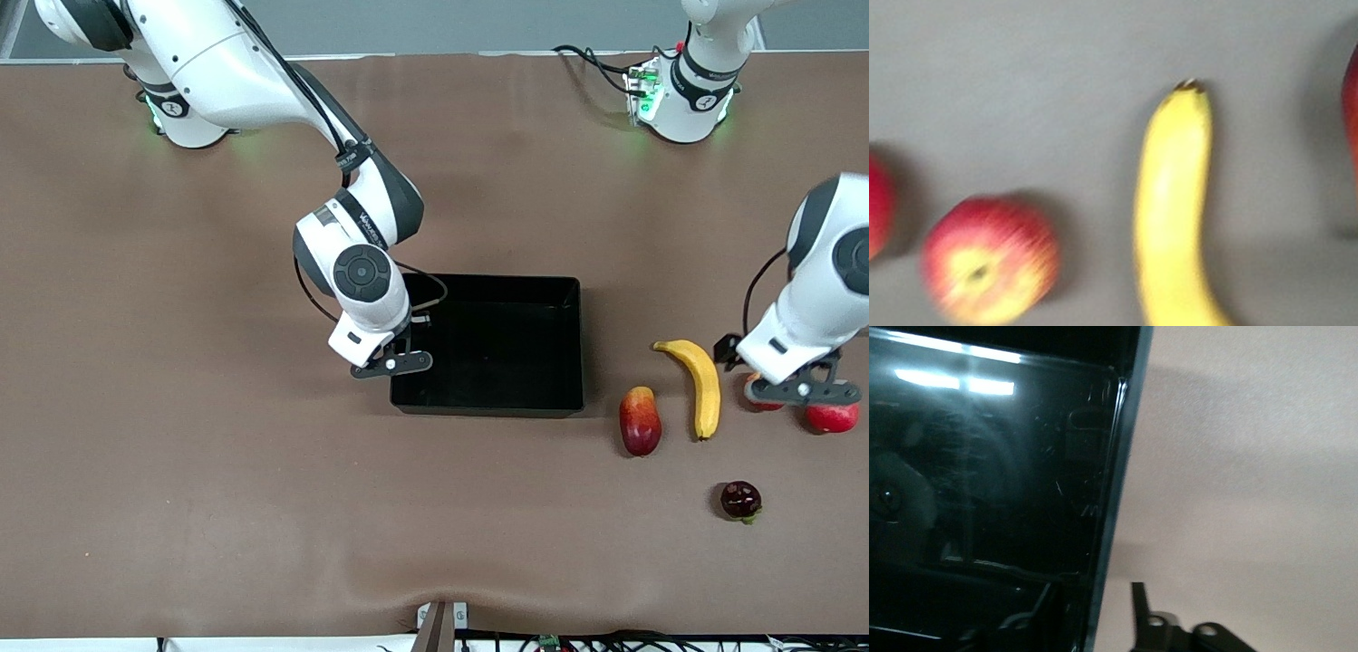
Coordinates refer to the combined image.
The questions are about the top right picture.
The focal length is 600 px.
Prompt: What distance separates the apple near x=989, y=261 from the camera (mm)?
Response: About 316 millimetres from the camera.

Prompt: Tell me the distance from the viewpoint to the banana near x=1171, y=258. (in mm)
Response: The camera is 324 millimetres from the banana near x=1171, y=258.

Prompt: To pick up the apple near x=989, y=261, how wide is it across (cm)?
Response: The apple near x=989, y=261: about 7.6 centimetres.

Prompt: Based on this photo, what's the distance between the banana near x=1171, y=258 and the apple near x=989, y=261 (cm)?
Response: approx 9.7 centimetres

